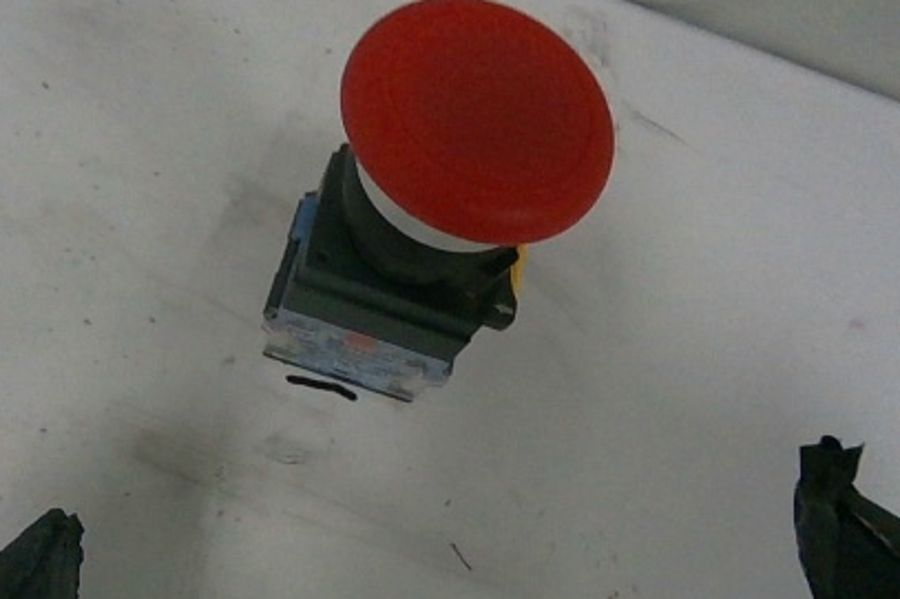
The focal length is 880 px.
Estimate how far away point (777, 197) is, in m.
0.224
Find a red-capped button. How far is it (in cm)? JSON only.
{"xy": [476, 118], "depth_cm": 11.5}
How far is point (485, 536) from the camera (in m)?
0.171
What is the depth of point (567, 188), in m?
0.114
